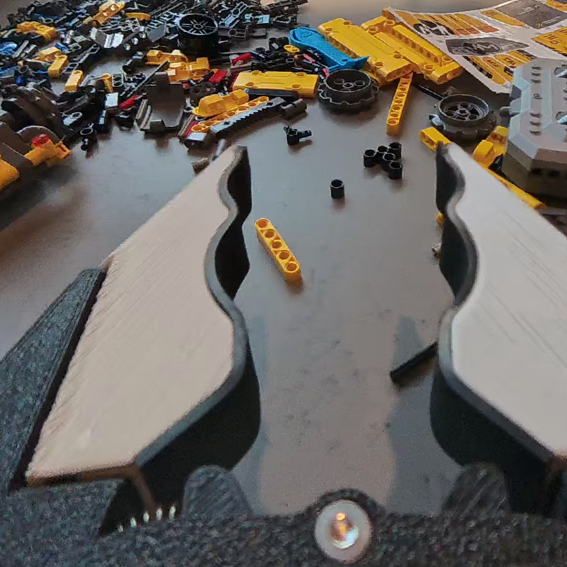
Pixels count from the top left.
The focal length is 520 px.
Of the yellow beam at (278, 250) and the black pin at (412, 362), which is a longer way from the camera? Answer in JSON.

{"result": "yellow beam"}

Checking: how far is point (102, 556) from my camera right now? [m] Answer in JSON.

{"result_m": 0.057}

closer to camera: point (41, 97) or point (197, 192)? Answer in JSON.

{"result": "point (197, 192)"}

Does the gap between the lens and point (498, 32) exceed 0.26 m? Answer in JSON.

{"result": true}

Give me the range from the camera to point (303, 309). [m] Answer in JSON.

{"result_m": 0.229}

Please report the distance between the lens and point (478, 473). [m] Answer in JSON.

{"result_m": 0.062}

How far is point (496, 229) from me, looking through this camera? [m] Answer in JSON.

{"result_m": 0.097}

